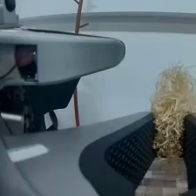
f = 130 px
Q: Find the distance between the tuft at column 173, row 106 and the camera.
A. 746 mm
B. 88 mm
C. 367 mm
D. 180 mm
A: B. 88 mm
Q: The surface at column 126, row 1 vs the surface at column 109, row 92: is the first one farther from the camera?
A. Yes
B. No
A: B. No
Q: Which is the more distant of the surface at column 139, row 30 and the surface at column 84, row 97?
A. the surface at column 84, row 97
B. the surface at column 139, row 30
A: A. the surface at column 84, row 97
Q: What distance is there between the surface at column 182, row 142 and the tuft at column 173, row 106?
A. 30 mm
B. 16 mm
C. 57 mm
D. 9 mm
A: A. 30 mm
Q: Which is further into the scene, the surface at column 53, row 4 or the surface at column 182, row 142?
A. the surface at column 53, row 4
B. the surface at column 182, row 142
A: A. the surface at column 53, row 4
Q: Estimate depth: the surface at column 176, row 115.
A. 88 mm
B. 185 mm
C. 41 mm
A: A. 88 mm
